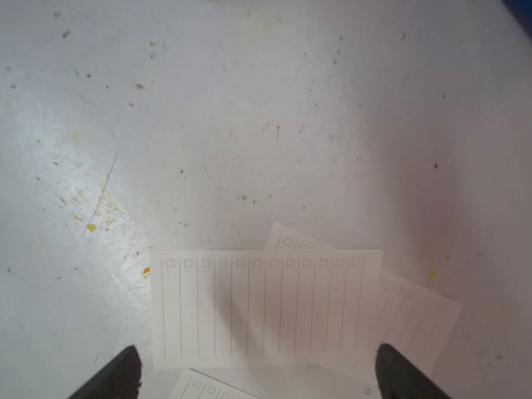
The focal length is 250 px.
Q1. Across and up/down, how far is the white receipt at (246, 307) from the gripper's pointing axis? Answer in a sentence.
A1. The alignment correction needed for the white receipt at (246, 307) in the gripper frame is 1.0 cm to the left and 2.7 cm down.

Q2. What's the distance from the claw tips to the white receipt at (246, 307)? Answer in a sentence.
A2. The Euclidean distance from the gripper fingertips to the white receipt at (246, 307) is 6.0 cm.

